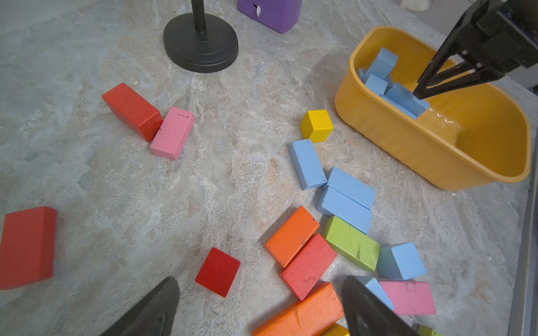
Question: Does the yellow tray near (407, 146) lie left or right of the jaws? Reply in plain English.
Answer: The lateral correction needed for the yellow tray near (407, 146) is to the right.

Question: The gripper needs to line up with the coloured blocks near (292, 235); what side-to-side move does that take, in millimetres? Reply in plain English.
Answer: To line the gripper up with the coloured blocks near (292, 235), it needs to move 31 mm right.

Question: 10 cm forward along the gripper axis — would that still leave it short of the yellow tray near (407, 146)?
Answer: yes

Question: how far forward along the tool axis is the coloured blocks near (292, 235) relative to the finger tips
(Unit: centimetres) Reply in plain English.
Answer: Moving straight along its axis, the tool tip reaches the level of the coloured blocks near (292, 235) after 8.3 cm.

